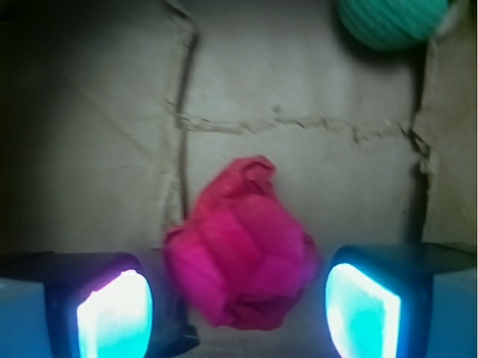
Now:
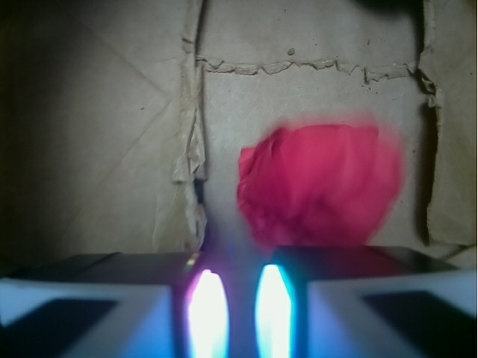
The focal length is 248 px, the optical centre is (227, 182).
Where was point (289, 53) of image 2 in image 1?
[275, 111]
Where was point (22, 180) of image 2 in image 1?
[9, 230]
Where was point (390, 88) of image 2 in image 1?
[381, 147]
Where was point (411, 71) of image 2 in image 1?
[405, 131]
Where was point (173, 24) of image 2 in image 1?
[155, 81]
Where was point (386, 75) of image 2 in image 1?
[378, 134]
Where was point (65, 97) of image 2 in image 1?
[48, 151]
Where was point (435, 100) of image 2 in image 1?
[428, 165]
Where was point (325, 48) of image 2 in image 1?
[313, 105]
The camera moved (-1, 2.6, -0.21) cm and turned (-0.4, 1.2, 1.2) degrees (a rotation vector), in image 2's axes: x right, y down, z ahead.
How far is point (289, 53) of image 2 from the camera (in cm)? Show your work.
Match in image 1: (275, 111)
Lens distortion: small
Without the rotation = (275, 111) rotated by (0.4, -1.2, -1.2) degrees = (268, 108)
Disparity in y = 108 - 53 = 55 px
Pixels from centre = 108 - 182 = -74 px
Depth = (focal length * move down - pixels from centre * move ahead) / disparity = (248 * 2.6 - (-74) * (-0.21)) / 55 = (644.8 - 15.54) / 55 = 629.26 / 55 = 11.4 cm
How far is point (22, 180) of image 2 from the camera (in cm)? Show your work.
Match in image 1: (9, 230)
Lens distortion: too large to triangulate
Depth ~ 11.0 cm
